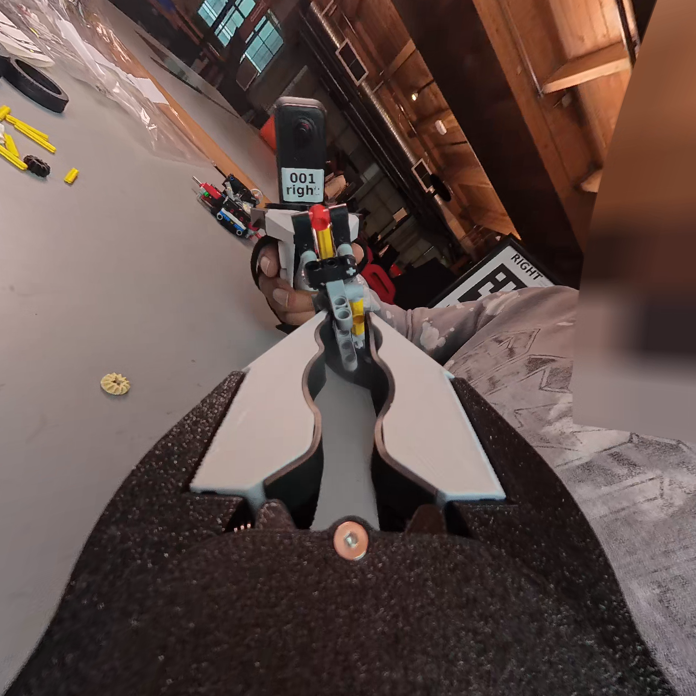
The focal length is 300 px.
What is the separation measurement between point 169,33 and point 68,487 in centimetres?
451.6

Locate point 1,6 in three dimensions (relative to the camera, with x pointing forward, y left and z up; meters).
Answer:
(0.308, 0.352, 0.348)

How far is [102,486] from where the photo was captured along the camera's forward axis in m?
0.129

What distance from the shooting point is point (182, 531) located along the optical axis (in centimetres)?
5.7

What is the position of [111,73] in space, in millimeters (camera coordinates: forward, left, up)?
(383, 299, 348)

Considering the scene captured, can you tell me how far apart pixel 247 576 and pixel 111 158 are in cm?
41.7

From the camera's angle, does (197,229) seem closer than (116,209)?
No

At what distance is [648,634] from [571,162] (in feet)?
15.980

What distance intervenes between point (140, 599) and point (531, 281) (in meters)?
0.930

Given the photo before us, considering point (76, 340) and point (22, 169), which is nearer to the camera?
point (76, 340)

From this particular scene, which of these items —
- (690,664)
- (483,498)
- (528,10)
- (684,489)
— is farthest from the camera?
(528,10)

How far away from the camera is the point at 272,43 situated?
4.554 meters

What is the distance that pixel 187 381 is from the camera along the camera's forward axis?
202mm

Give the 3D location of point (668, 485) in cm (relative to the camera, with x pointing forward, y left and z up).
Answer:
(19.1, -20.3, -8.7)

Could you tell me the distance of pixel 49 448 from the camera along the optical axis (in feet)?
0.404

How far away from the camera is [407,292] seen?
1.355m

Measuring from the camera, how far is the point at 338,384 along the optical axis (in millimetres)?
397

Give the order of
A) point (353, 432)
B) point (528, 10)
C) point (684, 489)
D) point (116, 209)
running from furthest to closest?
point (528, 10)
point (353, 432)
point (116, 209)
point (684, 489)

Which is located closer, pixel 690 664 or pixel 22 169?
pixel 690 664

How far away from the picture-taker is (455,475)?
66 millimetres

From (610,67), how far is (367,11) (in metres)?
4.142

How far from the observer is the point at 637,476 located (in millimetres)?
201
